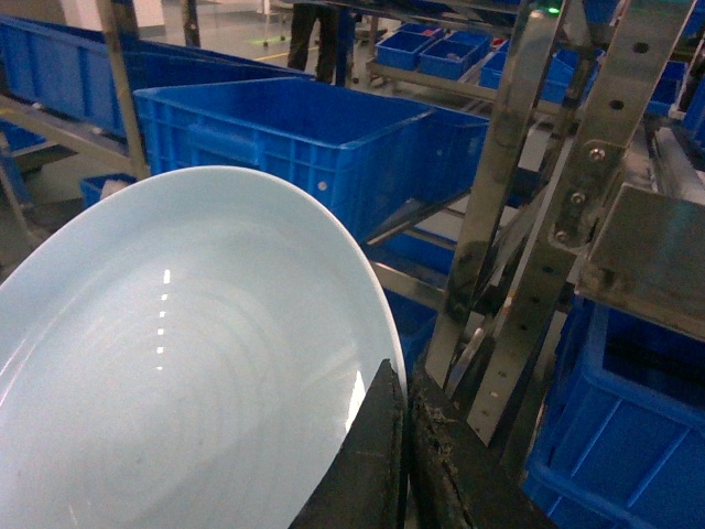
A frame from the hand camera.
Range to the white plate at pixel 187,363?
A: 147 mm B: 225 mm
A

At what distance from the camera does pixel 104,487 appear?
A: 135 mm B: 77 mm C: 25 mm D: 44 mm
A

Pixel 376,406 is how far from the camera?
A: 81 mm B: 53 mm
A

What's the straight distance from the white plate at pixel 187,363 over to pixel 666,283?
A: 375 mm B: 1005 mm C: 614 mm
A

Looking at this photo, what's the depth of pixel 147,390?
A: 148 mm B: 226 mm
A

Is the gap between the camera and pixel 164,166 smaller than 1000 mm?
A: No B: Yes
B

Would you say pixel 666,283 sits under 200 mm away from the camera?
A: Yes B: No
B

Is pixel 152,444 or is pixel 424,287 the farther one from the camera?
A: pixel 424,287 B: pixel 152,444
A

